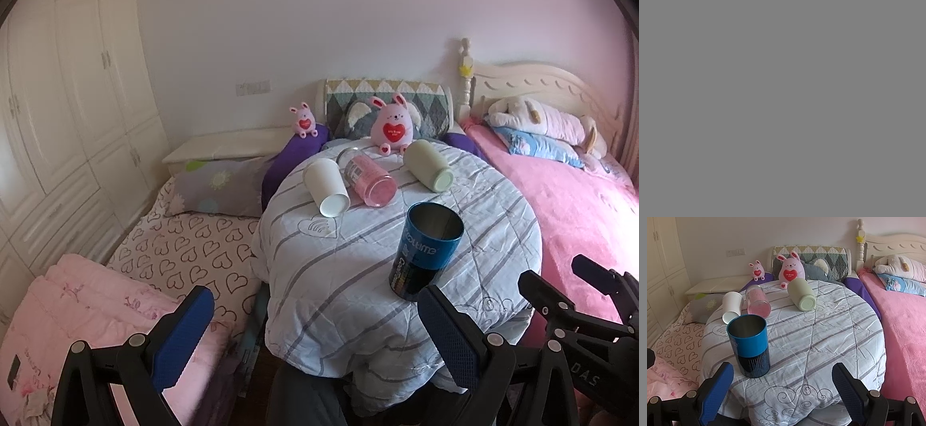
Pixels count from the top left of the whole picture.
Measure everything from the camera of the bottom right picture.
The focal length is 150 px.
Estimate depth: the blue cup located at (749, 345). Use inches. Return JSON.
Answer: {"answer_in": 8.6}
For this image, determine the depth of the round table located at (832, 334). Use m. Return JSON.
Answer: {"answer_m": 0.349}
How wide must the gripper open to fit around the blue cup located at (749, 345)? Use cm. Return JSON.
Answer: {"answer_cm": 6.1}
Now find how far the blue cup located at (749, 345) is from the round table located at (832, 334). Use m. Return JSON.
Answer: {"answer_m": 0.220}
